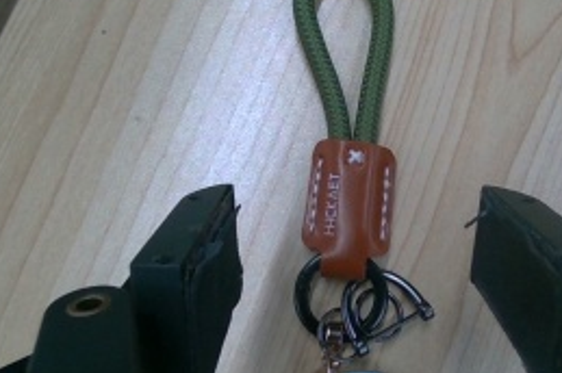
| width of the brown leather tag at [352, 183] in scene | 1 inch |
